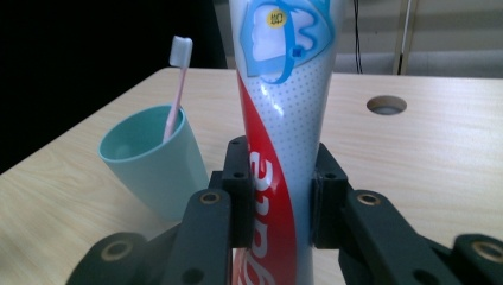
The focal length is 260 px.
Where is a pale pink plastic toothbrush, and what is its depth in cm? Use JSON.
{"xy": [180, 55], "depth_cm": 23.9}
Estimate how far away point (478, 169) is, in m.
0.24
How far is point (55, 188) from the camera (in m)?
0.38
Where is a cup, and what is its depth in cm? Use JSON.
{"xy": [159, 169], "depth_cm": 22.6}
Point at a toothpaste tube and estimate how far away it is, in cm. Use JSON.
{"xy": [285, 31], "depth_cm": 6.4}
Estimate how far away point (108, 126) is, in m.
0.49
